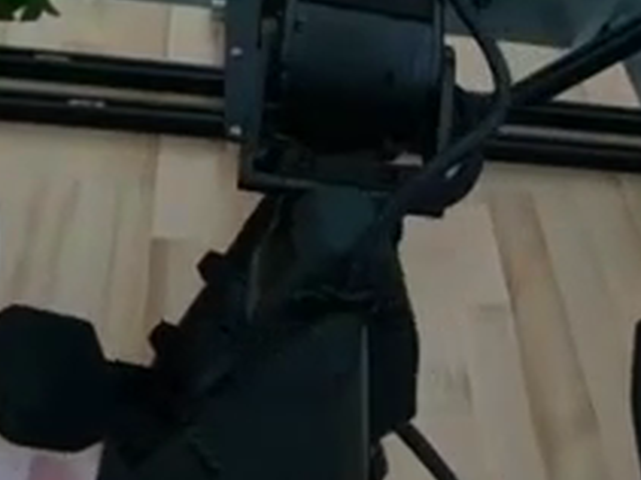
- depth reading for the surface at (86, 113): 0.843 m
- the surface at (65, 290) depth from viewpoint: 0.723 m
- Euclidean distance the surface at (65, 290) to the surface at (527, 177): 0.415 m
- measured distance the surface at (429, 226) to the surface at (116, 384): 0.459 m
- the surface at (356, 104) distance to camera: 0.364 m
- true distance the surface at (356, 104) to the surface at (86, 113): 0.525 m
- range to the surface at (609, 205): 0.881 m
